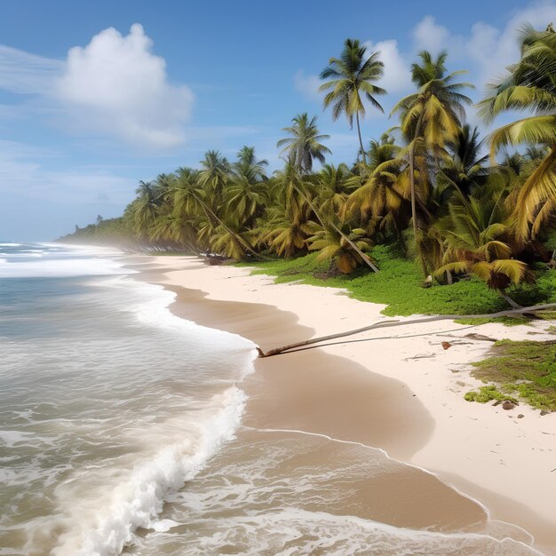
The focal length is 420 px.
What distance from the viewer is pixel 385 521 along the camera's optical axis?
3557mm

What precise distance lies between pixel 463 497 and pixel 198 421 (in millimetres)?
3417

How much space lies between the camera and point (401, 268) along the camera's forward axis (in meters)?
18.6

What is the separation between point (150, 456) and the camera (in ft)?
15.9

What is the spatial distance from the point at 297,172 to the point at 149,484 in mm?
26039

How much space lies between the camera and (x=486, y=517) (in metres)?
3.54

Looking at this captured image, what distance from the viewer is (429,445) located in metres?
4.83

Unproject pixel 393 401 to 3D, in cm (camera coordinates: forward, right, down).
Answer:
(612, 170, 182)

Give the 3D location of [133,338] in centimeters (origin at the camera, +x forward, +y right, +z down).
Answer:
(1100, -380, 160)

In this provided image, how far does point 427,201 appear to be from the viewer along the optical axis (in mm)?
18406

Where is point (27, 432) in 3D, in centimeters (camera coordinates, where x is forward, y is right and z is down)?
(561, -337, 208)

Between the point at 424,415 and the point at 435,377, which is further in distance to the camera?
the point at 435,377

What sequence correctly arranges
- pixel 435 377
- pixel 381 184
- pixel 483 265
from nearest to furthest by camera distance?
pixel 435 377
pixel 483 265
pixel 381 184

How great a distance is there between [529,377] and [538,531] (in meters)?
3.18

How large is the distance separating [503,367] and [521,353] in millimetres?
867

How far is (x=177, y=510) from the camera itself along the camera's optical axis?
3883mm

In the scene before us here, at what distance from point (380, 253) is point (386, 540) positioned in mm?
18847

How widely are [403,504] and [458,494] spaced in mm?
561

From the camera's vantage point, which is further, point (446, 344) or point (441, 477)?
point (446, 344)

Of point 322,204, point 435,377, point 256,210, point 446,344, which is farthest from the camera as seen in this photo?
point 256,210

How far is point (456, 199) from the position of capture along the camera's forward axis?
17.4 m

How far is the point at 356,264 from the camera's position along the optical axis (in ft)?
66.5

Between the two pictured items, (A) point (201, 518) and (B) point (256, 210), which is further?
(B) point (256, 210)
